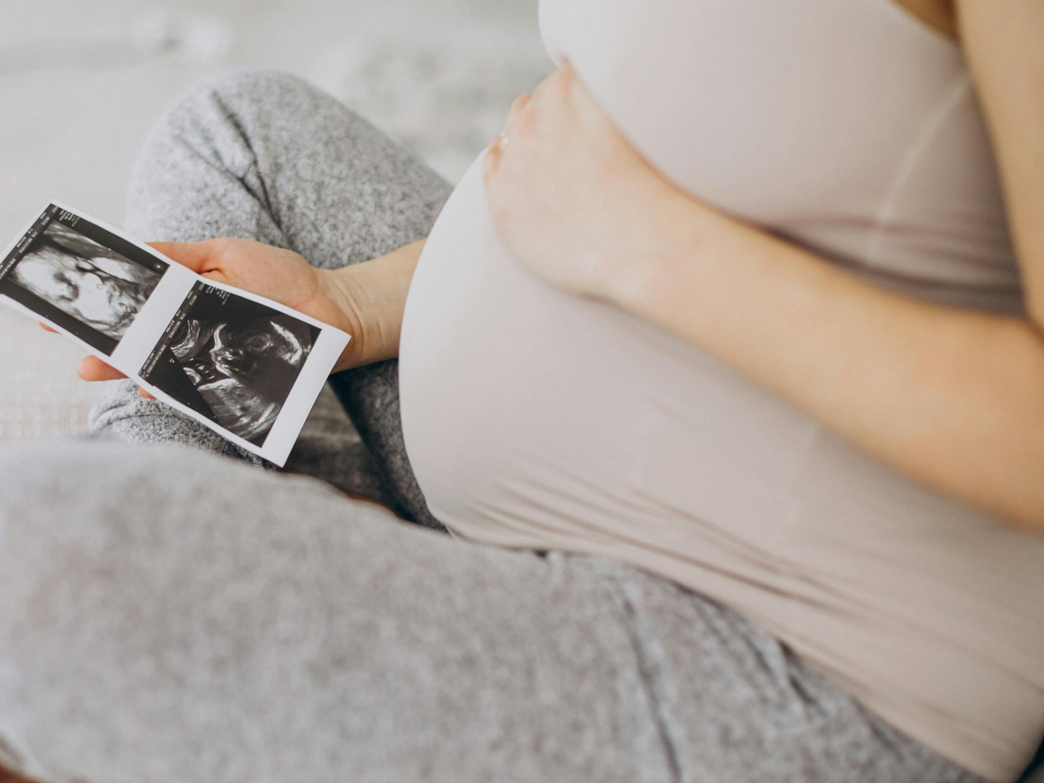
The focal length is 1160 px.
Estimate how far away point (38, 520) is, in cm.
37.1
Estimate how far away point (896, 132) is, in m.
0.400
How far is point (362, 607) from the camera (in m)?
0.384
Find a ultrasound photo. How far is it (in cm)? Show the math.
Location: (171, 329)
Opposite edges: (9, 247), (315, 400)
Span in the image = sqrt((315 - 9)^2 + (400 - 247)^2) = 342 px
True span: about 17.0 cm
Depth = focal length * true span / span in the image = 1160 * 17.0 / 342 = 57.7 cm
